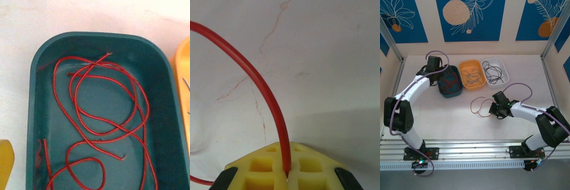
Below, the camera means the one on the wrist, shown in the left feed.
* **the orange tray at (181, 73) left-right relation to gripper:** right
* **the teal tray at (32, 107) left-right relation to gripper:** left
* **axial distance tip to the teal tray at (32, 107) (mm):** 80
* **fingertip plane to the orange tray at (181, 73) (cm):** 15
